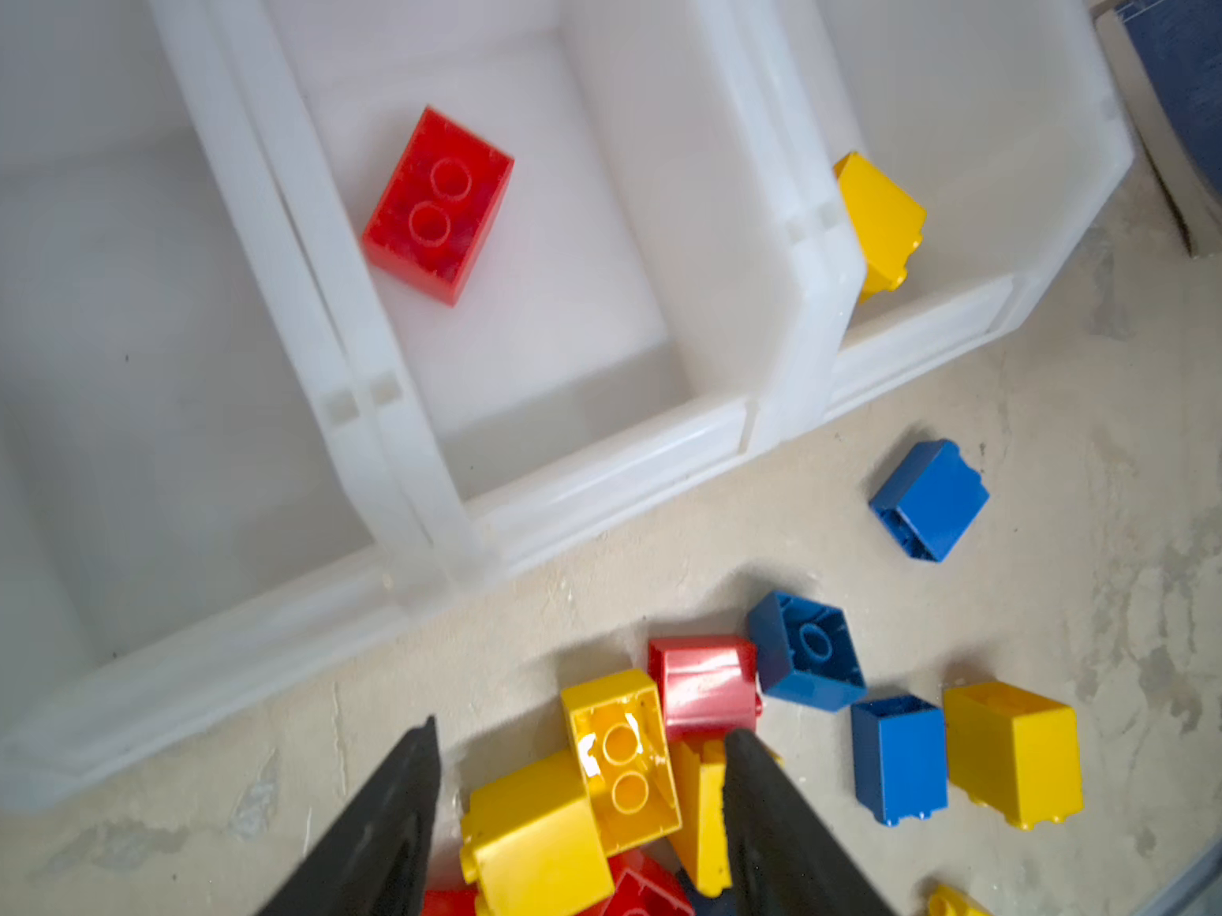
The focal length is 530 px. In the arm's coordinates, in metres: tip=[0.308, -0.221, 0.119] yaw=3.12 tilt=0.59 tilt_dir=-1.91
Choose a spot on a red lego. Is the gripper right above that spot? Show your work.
Red lego: pixel (439, 205)
Where the gripper would land: (518, 629)
Error right in the picture ≈ -0.029 m
Error up in the picture ≈ 0.133 m
Picture right, in the arm's axes = (cos(yaw), sin(yaw)) = (cos(3.12), sin(3.12)) = (-1.000, 0.022)
Picture up, in the arm's axes = (-sin(yaw), cos(yaw)) = (-0.022, -1.000)
Move = error right × picture right + error up × picture up = -0.029 × (-1.000, 0.022) + 0.133 × (-0.022, -1.000) = (0.026, -0.134) m
Goal = tip + move = (0.308, -0.221) + (0.026, -0.134) = (0.334, -0.355) m
Distance to move = √(0.026² + (-0.134)²) = 0.136 m
Lined up (within 0.02 m)? 0.136 ≥ 0.02, so no
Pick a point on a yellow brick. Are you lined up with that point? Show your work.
Yellow brick: pixel (1012, 734)
Where the gripper would land: (518, 629)
Error right in the picture ≈ 0.192 m
Error up in the picture ≈ -0.041 m
Picture right, in the arm's axes = (cos(yaw), sin(yaw)) = (cos(3.12), sin(3.12)) = (-1.000, 0.022)
Picture up, in the arm's axes = (-sin(yaw), cos(yaw)) = (-0.022, -1.000)
Move = error right × picture right + error up × picture up = 0.192 × (-1.000, 0.022) + (-0.041) × (-0.022, -1.000) = (-0.191, 0.045) m
Goal = tip + move = (0.308, -0.221) + (-0.191, 0.045) = (0.117, -0.176) m
Distance to move = √((-0.191)² + 0.045²) = 0.196 m
Lined up (within 0.02 m)? 0.196 ≥ 0.02, so no
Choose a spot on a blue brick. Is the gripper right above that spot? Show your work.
Blue brick: pixel (896, 724)
Where the gripper would land: (518, 629)
Error right in the picture ≈ 0.153 m
Error up in the picture ≈ -0.040 m
Picture right, in the arm's axes = (cos(yaw), sin(yaw)) = (cos(3.12), sin(3.12)) = (-1.000, 0.022)
Picture up, in the arm's axes = (-sin(yaw), cos(yaw)) = (-0.022, -1.000)
Move = error right × picture right + error up × picture up = 0.153 × (-1.000, 0.022) + (-0.040) × (-0.022, -1.000) = (-0.152, 0.043) m
Goal = tip + move = (0.308, -0.221) + (-0.152, 0.043) = (0.156, -0.178) m
Distance to move = √((-0.152)² + 0.043²) = 0.158 m
Lined up (within 0.02 m)? 0.158 ≥ 0.02, so no
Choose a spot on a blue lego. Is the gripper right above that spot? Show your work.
Blue lego: pixel (928, 504)
Where the gripper would land: (518, 629)
Error right in the picture ≈ 0.170 m
Error up in the picture ≈ 0.044 m
Picture right, in the arm's axes = (cos(yaw), sin(yaw)) = (cos(3.12), sin(3.12)) = (-1.000, 0.022)
Picture up, in the arm's axes = (-sin(yaw), cos(yaw)) = (-0.022, -1.000)
Move = error right × picture right + error up × picture up = 0.170 × (-1.000, 0.022) + 0.044 × (-0.022, -1.000) = (-0.171, -0.040) m
Goal = tip + move = (0.308, -0.221) + (-0.171, -0.040) = (0.137, -0.261) m
Distance to move = √((-0.171)² + (-0.040)²) = 0.176 m
Lined up (within 0.02 m)? 0.176 ≥ 0.02, so no
